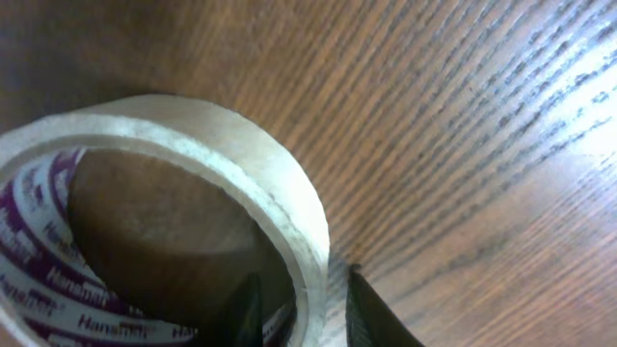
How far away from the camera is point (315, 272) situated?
0.076 m

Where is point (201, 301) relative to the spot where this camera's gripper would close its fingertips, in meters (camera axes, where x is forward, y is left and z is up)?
(0.014, 0.036, -0.010)

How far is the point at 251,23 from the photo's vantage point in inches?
2.88

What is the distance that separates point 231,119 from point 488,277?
87 mm

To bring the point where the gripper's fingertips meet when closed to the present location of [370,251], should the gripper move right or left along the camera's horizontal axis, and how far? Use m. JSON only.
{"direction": "right", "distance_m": 0.020}

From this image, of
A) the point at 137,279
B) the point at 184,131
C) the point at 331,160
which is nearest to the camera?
the point at 184,131

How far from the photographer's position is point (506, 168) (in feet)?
0.263

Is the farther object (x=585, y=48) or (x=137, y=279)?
(x=137, y=279)

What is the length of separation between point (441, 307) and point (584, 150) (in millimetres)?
60

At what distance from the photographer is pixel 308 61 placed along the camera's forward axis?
75 mm

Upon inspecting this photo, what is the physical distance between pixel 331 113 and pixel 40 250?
0.096 m

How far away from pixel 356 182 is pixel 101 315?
0.318 ft

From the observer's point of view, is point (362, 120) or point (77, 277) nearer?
point (362, 120)

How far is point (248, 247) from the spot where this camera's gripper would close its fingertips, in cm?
2.1

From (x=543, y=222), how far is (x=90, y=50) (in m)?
0.128

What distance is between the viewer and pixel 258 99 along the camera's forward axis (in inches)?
3.14

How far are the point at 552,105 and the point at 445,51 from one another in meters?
0.029

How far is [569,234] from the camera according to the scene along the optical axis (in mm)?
86

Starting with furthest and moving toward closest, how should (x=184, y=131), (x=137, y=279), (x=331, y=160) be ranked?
1. (x=137, y=279)
2. (x=331, y=160)
3. (x=184, y=131)

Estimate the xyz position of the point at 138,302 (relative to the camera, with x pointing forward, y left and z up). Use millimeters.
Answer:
(112, 60, -47)

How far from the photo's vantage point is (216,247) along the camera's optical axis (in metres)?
0.099

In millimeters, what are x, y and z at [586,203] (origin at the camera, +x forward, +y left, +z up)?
(82, -74, -8)

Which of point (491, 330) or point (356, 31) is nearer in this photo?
point (356, 31)

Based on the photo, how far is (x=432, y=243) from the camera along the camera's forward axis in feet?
0.298

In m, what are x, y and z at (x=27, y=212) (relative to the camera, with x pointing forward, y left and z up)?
(0.088, 0.079, -0.011)

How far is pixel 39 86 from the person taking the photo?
0.084 m

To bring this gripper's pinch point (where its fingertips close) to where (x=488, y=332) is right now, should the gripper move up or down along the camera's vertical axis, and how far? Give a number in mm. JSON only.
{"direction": "down", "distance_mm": 18}
